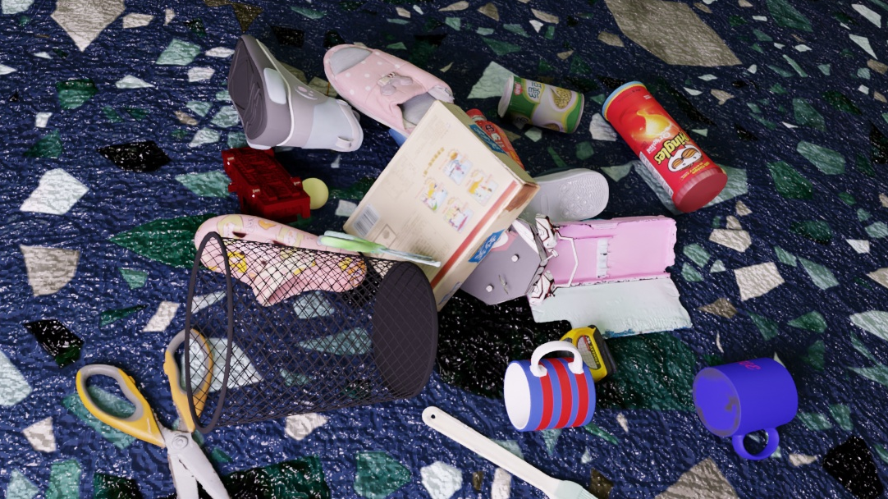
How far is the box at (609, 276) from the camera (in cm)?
98.2
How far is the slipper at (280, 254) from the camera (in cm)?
84.8
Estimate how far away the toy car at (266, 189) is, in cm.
93.1
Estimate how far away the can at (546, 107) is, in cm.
118.0
